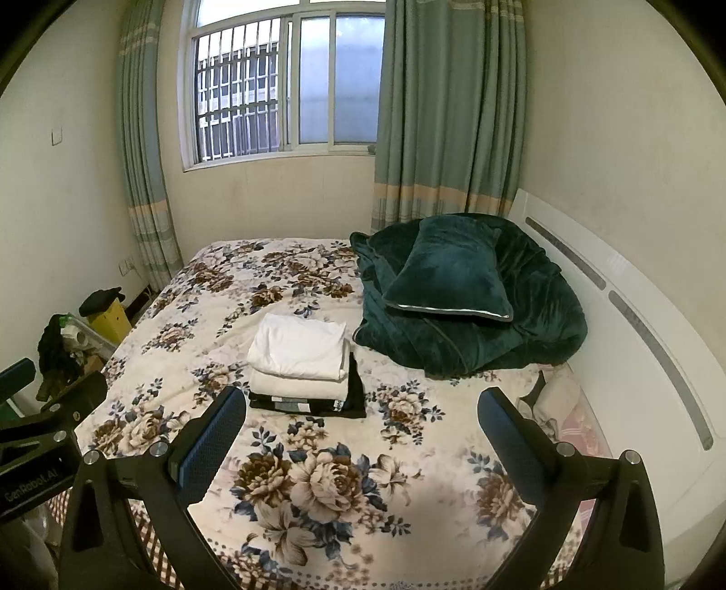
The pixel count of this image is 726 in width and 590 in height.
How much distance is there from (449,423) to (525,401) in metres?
0.271

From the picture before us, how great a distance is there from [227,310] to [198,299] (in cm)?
19.4

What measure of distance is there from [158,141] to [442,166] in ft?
6.159

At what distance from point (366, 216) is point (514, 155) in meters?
0.991

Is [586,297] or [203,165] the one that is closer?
[586,297]

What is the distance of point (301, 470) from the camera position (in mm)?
562

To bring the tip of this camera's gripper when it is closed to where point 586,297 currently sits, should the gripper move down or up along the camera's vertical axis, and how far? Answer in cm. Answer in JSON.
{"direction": "up", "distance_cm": 7.3}

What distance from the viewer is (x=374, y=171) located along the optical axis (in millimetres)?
1472

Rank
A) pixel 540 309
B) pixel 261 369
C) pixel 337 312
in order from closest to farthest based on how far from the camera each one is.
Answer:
pixel 261 369 → pixel 540 309 → pixel 337 312

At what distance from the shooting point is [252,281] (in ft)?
3.868

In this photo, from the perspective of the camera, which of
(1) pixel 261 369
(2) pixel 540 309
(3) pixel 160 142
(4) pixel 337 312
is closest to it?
(1) pixel 261 369

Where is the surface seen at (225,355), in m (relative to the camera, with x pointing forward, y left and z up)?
(0.825, 0.439, -0.156)

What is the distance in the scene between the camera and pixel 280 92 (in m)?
1.285

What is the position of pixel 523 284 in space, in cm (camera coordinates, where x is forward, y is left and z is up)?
(82.7, -55.5, 7.9)

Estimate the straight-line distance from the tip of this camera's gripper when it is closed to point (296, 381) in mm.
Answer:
553

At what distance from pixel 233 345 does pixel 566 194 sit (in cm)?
150.9

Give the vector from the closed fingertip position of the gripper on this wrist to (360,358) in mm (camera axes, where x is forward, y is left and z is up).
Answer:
(736, -1, -122)

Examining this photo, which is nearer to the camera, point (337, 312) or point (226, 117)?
point (337, 312)

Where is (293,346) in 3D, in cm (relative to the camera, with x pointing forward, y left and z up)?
(66.8, 16.4, -9.5)

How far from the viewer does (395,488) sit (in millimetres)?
539

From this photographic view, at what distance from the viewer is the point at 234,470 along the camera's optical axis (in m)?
0.531

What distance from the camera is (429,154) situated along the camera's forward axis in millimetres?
1344

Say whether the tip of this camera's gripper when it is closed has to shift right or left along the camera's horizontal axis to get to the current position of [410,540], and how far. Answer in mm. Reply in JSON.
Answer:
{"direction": "right", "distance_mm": 105}

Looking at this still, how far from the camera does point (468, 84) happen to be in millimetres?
1050

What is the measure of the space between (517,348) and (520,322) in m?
0.102

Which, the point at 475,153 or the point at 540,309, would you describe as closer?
the point at 540,309

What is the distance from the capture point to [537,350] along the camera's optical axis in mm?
803
